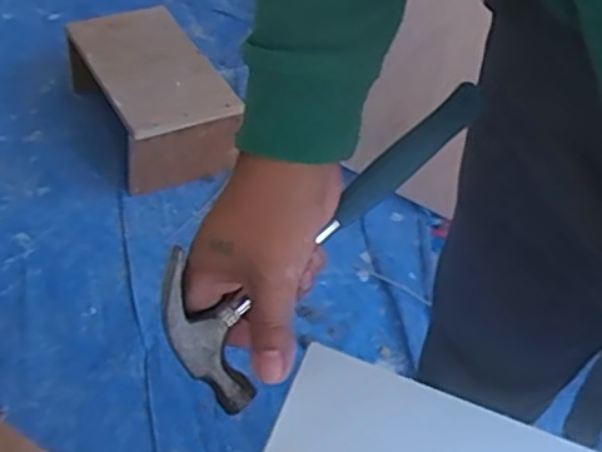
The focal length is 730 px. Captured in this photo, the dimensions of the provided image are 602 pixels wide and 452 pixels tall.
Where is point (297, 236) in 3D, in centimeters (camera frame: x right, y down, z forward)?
(-0.2, 0.5, 39.0)

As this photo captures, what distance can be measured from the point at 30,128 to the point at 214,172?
0.421 m

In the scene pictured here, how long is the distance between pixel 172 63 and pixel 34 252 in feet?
1.474

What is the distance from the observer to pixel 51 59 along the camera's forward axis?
1.662 m

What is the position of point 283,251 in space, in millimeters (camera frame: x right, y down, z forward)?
(-9, 13, 385)

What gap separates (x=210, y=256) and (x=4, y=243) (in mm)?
990

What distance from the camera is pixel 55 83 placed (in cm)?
159.1

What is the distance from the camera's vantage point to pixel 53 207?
1342mm

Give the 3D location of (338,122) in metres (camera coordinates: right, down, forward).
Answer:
(0.020, -0.055, 0.388)

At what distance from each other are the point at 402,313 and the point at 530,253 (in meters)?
0.728

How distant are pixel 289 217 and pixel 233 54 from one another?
139.0 centimetres

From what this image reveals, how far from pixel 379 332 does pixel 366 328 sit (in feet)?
0.079

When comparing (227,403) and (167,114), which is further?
(167,114)

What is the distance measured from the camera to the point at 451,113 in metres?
0.478

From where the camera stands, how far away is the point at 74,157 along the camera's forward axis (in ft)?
4.713

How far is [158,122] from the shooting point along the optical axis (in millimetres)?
1295

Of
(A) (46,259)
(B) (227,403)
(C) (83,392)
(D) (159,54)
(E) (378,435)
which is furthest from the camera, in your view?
(D) (159,54)

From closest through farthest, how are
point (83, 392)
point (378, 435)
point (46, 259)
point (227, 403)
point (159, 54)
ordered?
1. point (378, 435)
2. point (227, 403)
3. point (83, 392)
4. point (46, 259)
5. point (159, 54)

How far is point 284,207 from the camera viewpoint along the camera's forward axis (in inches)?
15.10

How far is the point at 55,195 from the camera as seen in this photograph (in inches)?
53.57

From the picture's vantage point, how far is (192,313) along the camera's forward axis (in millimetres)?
430

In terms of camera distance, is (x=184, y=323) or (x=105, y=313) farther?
(x=105, y=313)

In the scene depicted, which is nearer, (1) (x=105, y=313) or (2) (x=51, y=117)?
(1) (x=105, y=313)
